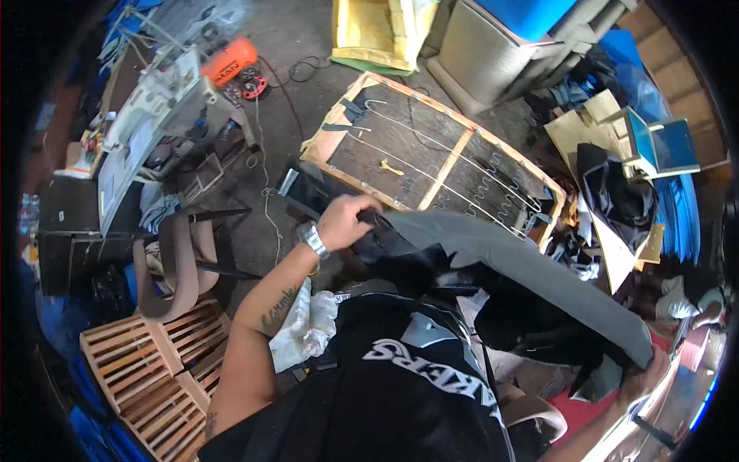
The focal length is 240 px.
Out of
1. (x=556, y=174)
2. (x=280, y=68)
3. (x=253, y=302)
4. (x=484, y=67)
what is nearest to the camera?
(x=253, y=302)

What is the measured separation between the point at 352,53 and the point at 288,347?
5.845 feet

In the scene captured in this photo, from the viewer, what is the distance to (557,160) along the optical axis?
1150 mm

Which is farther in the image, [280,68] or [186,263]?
[280,68]

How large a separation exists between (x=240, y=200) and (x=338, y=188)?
2.652 feet

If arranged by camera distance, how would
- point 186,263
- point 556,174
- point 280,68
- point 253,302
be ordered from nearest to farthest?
point 253,302 < point 186,263 < point 556,174 < point 280,68

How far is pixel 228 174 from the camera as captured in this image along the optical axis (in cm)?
136.4

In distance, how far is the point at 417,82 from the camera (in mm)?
1367

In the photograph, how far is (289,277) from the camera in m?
0.353

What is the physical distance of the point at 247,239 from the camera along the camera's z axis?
1368 mm

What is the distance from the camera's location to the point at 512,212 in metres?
1.297

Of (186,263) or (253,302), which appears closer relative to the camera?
(253,302)

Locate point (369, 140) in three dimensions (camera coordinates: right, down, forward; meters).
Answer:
(-0.061, -0.590, 1.316)

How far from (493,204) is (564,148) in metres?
0.579

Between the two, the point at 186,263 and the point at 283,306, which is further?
the point at 186,263

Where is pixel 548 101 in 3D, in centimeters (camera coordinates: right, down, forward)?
(132.3, -108.3, 124.4)

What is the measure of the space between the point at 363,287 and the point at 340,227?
1.469 feet

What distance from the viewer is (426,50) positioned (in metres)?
1.194

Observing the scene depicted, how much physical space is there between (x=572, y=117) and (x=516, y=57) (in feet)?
1.339

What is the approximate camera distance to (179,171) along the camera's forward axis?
48.64 inches

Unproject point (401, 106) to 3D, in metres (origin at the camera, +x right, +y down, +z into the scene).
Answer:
(0.142, -0.853, 1.340)

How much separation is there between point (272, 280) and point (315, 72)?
5.452 feet

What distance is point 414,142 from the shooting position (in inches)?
51.69
